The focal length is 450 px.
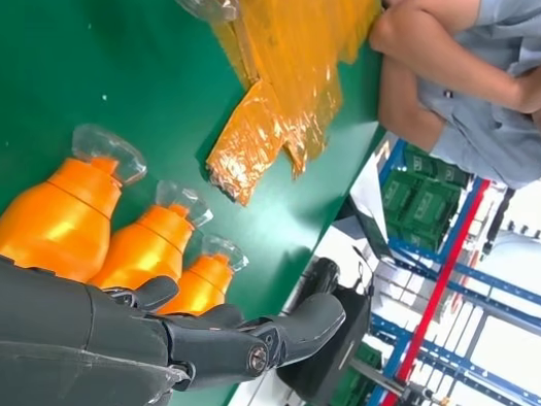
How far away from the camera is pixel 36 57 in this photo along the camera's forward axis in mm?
299

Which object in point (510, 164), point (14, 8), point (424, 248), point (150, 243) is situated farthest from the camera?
point (424, 248)

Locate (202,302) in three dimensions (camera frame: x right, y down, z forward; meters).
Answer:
(-0.077, 0.111, 0.490)

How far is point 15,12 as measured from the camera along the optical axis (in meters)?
0.278

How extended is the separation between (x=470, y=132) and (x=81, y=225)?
737 millimetres

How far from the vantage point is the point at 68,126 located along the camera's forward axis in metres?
0.338

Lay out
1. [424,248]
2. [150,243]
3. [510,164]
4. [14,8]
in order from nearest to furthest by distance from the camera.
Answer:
[14,8] → [150,243] → [510,164] → [424,248]

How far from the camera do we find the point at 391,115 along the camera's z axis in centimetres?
89.4

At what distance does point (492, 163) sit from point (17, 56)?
807 mm

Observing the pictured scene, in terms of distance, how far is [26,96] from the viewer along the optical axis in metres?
0.302

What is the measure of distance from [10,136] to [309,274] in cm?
66.0

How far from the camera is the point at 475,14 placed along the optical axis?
2.369 ft

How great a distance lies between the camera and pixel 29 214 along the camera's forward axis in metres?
0.300

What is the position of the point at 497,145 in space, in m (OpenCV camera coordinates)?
(0.399, -0.102, 0.824)

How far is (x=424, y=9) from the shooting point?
0.724 meters

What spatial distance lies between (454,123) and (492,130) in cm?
6.3

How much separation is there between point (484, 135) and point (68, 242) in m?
0.752

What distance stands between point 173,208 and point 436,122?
24.18 inches

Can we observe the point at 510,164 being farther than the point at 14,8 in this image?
Yes

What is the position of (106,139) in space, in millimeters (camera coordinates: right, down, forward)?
(-126, -49, 330)

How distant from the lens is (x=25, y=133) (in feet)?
1.016

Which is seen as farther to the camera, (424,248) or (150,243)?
(424,248)
